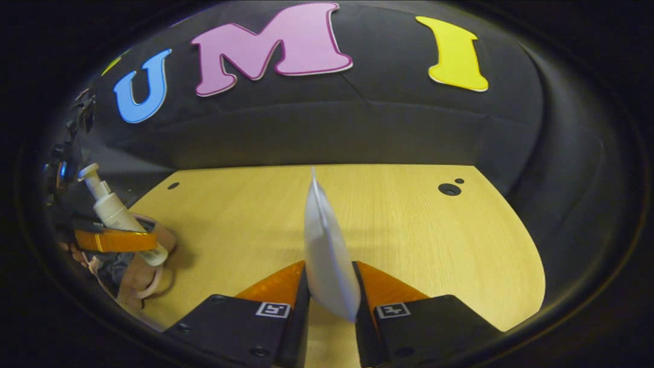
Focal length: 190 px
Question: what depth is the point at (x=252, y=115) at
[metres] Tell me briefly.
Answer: The point at (x=252, y=115) sits 0.412 metres from the camera.

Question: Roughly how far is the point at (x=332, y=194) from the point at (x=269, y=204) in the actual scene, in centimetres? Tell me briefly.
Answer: As the crow flies, the point at (x=332, y=194) to the point at (x=269, y=204) is 13.5 centimetres.

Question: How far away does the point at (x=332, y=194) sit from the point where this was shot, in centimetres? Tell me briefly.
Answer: From the viewpoint of this photo, the point at (x=332, y=194) is 38.3 centimetres away.

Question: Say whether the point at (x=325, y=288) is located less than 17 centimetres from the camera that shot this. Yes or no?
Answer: yes

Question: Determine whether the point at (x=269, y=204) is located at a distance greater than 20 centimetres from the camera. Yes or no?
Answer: yes

